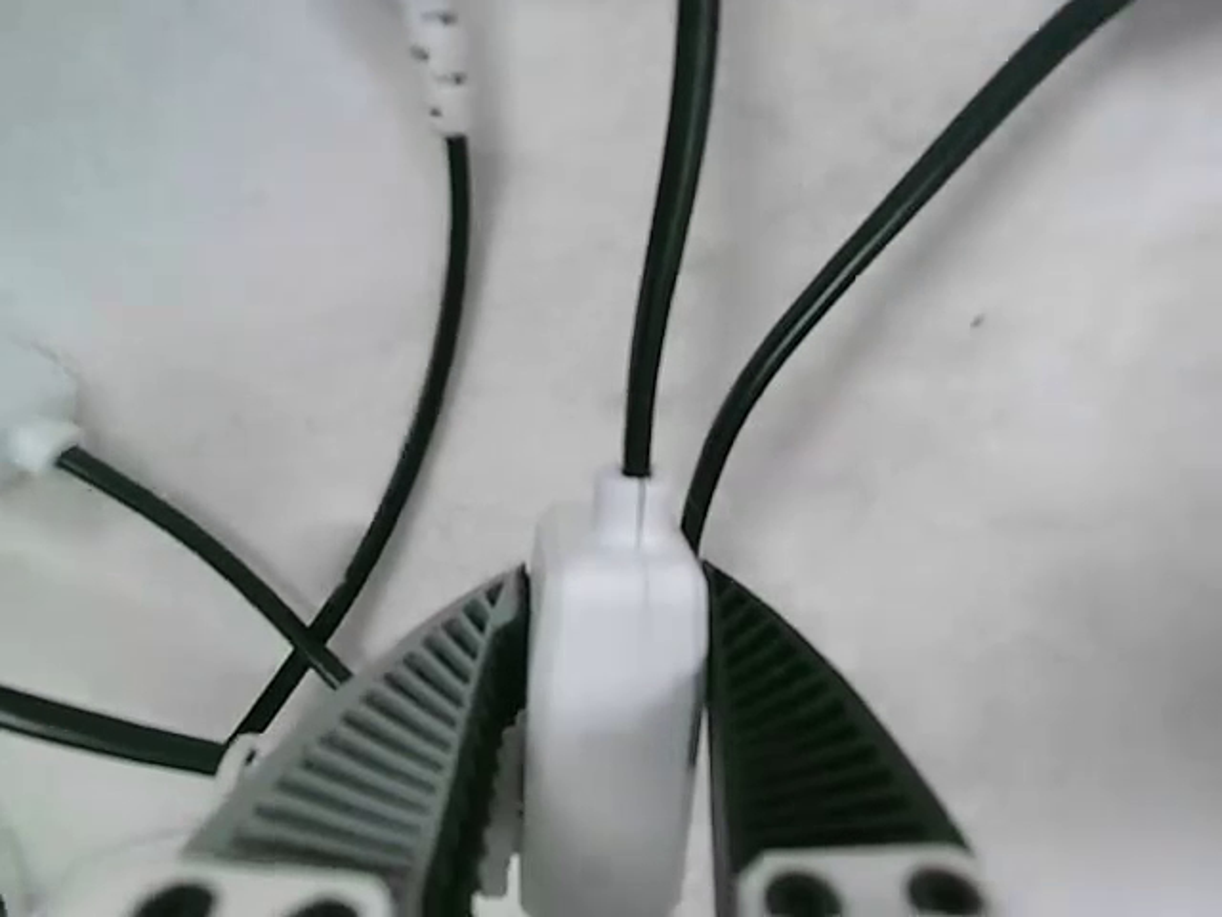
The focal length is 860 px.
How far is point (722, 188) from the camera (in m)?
0.125
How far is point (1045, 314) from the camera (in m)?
0.129
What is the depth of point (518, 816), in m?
0.109
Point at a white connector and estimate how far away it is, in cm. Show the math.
Position in the image: (617, 577)
Edge pixels: (529, 693), (701, 699)
Span in the image = √((701 - 529)² + (699 - 693)²) = 172 px
Physical span ≈ 2.1 cm
Depth = focal length · physical span / span in the image = 860 · 2.1 / 172 = 10.5 cm
